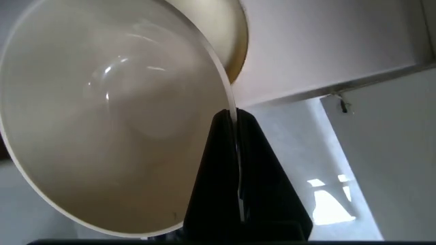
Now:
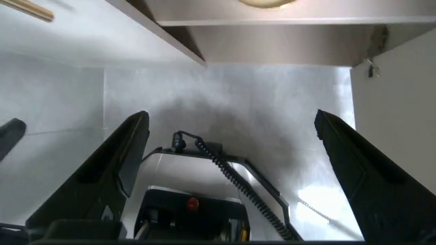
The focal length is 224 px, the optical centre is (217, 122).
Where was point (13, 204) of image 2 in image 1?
out of view
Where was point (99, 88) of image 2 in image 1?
hidden
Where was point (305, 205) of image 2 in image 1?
out of view
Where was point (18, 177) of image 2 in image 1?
out of view
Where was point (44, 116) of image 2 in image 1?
out of view
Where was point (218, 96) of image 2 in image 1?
hidden
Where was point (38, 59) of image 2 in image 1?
out of view
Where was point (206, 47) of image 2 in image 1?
hidden
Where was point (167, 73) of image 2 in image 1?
hidden
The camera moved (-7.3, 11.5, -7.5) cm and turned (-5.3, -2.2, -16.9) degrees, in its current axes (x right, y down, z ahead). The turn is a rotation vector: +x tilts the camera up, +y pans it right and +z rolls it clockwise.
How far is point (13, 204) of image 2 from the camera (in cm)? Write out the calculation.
Match in image 1: out of view, so can't triangulate
Depth ≈ 58.1 cm
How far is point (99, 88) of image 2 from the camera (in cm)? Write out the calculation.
Match in image 1: hidden, so can't triangulate
Depth ≈ 83.1 cm
